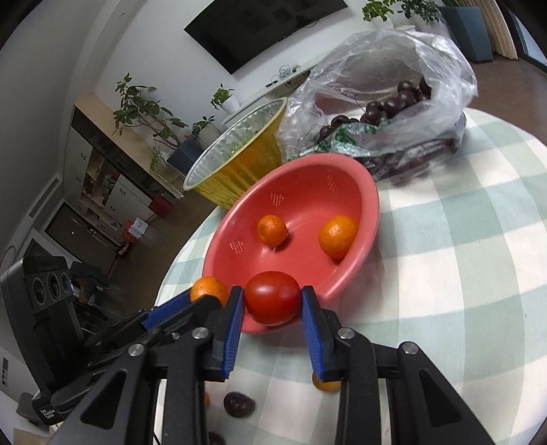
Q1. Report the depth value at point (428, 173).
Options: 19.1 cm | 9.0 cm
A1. 19.1 cm

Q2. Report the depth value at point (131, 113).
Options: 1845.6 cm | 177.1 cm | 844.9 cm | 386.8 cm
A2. 177.1 cm

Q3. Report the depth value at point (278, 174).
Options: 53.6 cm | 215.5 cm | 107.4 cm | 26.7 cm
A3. 26.7 cm

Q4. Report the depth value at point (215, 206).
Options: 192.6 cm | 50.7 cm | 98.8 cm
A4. 192.6 cm

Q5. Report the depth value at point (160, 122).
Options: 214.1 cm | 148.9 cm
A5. 214.1 cm

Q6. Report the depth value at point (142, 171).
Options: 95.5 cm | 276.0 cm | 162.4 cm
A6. 276.0 cm

